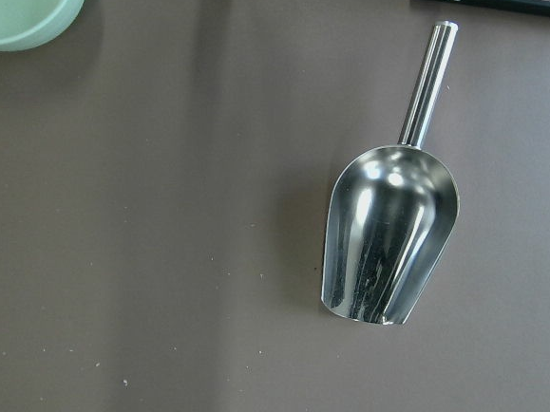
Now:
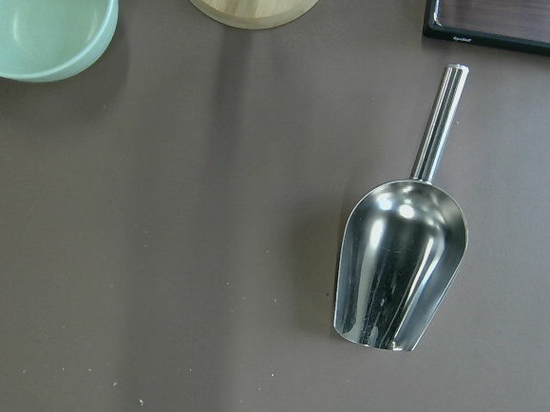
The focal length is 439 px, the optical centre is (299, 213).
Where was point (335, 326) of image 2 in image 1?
[324, 300]
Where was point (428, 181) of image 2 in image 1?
[417, 146]
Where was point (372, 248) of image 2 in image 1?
[360, 219]
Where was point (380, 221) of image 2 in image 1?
[368, 190]
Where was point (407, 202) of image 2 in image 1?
[395, 170]
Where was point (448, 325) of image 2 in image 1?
[441, 297]
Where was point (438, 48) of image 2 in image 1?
[427, 9]
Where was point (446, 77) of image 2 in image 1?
[435, 35]
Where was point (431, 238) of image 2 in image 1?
[422, 207]
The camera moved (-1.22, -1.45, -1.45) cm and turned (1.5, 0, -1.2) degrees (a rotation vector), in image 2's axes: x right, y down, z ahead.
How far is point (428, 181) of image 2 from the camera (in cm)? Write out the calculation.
Match in image 1: (417, 146)
Lens distortion: small
Without the rotation = (417, 146) rotated by (-1.5, 0, 1.2) degrees = (418, 160)
Parallax in y = 160 - 181 = -21 px
Pixels from centre = 160 - 213 = -53 px
Depth = (focal length * move down - pixels from centre * move ahead) / parallax = (439 * (-1.45) - (-53) * (-1.45)) / (-21) = (-636.55 - 76.85) / (-21) = -713.4 / (-21) = 34.0 cm
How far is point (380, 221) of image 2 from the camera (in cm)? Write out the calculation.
Match in image 1: (368, 190)
Lens distortion: small
Without the rotation = (368, 190) rotated by (-1.5, 0, 1.2) degrees = (368, 203)
Parallax in y = 203 - 221 = -18 px
Pixels from centre = 203 - 213 = -10 px
Depth = (focal length * move down - pixels from centre * move ahead) / parallax = (439 * (-1.45) - (-10) * (-1.45)) / (-18) = (-636.55 - 14.5) / (-18) = -651.05 / (-18) = 36.2 cm
